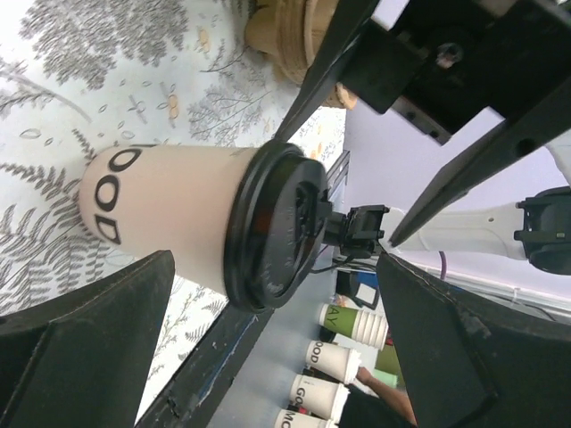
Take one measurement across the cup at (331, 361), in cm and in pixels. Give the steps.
Physical size ~ 7.4 cm
Edges: (327, 373), (338, 345)
Apparent size = sqrt((338 - 327)**2 + (373 - 345)**2) = 30 px
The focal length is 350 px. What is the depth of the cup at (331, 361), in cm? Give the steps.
Distance from the camera = focal length * physical size / apparent size = 350 * 7.4 / 30 = 86.3 cm
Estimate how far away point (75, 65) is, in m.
0.17
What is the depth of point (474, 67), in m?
0.18
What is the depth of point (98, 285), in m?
0.10
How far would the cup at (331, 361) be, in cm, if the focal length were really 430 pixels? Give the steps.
Distance from the camera = focal length * physical size / apparent size = 430 * 7.4 / 30 = 106.1 cm
